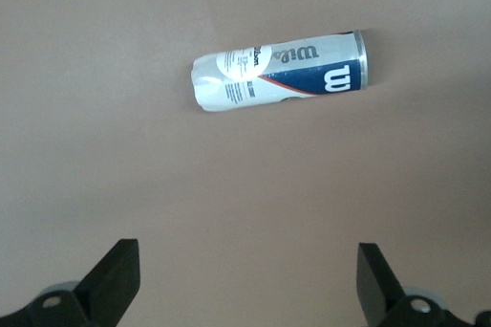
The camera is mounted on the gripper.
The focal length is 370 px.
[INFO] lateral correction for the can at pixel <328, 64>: right
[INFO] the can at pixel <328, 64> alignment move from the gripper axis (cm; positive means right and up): (7.6, 10.8)
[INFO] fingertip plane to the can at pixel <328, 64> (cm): 28.4
